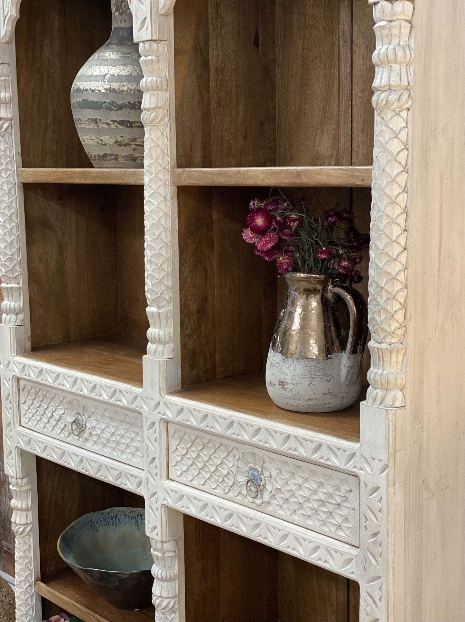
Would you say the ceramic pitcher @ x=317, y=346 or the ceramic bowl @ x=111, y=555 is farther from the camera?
ceramic bowl
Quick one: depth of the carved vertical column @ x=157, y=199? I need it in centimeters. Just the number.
212.5
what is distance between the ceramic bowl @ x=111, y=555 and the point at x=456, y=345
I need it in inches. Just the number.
43.5
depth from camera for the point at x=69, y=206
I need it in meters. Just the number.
2.621
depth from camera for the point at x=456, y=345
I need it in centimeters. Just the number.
192.9
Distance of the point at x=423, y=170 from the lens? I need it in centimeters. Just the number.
180.3
